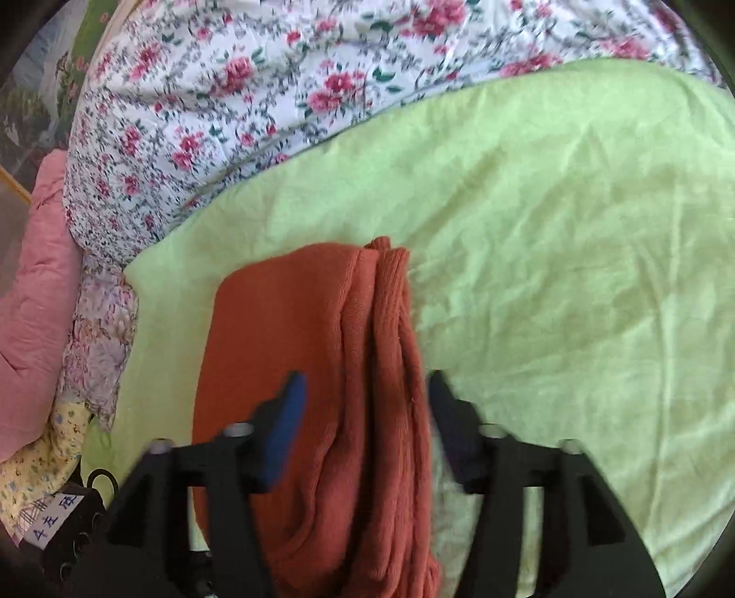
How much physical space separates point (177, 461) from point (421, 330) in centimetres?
14.6

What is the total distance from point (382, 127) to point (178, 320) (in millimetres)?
411

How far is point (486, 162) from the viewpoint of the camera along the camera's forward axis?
17.6 cm

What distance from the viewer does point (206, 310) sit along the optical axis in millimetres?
344

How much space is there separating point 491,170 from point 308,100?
161 mm

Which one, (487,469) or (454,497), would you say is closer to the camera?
(487,469)

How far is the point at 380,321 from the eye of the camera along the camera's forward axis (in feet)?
0.486

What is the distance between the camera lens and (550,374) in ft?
0.392

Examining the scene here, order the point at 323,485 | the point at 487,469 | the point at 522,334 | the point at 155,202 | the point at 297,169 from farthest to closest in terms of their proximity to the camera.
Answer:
the point at 155,202
the point at 297,169
the point at 522,334
the point at 323,485
the point at 487,469

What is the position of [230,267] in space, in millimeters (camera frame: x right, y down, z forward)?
(-170, -50, 322)

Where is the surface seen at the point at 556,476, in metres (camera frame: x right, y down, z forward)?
(0.055, 0.049, 0.058)

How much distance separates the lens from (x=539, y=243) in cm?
14.7

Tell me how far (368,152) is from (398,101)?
52 mm

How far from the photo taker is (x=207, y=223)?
334 mm

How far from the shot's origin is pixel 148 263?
0.447 meters

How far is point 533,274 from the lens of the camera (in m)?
0.144

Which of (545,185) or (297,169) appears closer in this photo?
(545,185)

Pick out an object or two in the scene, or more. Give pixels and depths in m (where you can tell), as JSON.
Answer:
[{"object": "green sheet", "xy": [551, 276], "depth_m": 0.137}, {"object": "flowered white bedspread", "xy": [239, 101], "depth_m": 0.194}, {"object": "pink cushion", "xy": [32, 295]}]
